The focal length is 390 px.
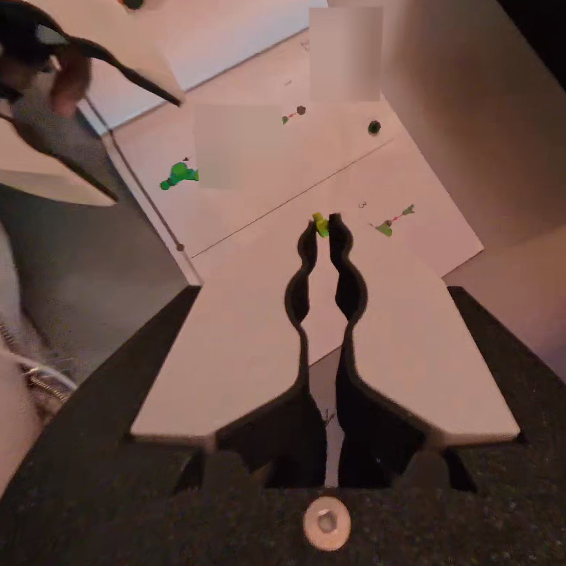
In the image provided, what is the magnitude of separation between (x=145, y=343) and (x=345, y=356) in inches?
1.58

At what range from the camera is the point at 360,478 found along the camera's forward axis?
0.803ft

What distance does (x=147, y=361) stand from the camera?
0.263 feet

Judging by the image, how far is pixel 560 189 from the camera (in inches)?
9.77

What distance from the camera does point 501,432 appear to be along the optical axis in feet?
0.203

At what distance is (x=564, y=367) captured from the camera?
0.796 feet

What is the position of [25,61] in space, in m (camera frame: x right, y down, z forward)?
(-0.120, -0.106, 0.195)

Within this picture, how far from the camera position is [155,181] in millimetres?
259

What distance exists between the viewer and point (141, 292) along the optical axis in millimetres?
257

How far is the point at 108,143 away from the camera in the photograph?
26.2cm

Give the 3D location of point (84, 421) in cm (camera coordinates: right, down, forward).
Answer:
(-3.2, 2.2, 7.1)

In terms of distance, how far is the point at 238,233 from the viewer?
256 millimetres

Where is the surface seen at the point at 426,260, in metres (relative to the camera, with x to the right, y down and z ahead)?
(0.097, -0.016, 0.250)

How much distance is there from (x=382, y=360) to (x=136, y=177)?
0.757 feet
